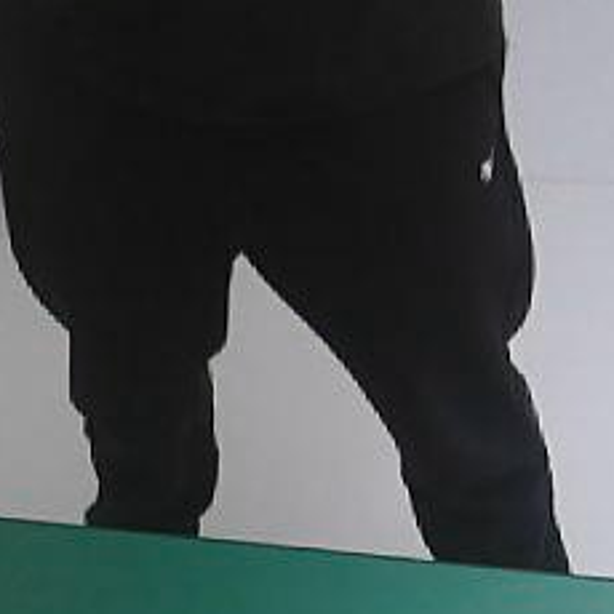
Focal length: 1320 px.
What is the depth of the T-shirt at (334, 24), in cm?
90.1
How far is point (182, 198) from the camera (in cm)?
100.1
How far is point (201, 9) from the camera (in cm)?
85.0
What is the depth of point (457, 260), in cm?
101.9
